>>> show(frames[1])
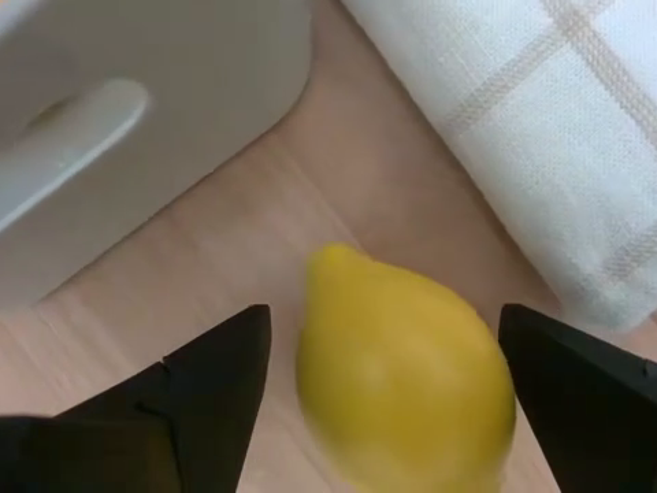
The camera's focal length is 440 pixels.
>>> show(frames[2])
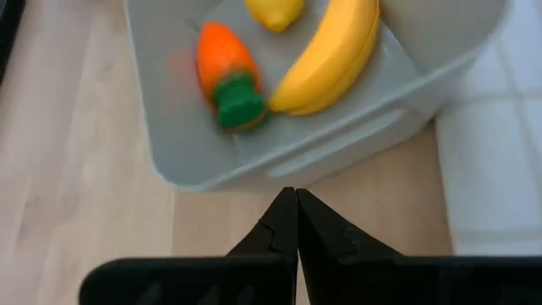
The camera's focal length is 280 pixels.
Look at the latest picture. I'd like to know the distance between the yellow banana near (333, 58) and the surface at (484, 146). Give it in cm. 8.5
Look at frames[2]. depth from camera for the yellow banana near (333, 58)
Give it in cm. 15.1
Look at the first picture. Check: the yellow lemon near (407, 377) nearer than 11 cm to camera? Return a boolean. True
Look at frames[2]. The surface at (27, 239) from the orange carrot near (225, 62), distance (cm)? 26.2
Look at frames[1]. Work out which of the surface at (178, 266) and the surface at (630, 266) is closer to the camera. surface at (630, 266)
